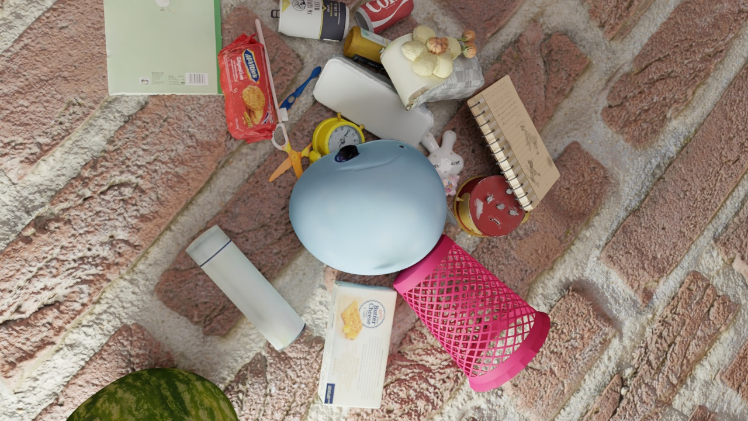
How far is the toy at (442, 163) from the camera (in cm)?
97.3
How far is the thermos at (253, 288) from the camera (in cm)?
89.0
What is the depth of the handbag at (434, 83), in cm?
87.3
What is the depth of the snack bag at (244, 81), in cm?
87.9
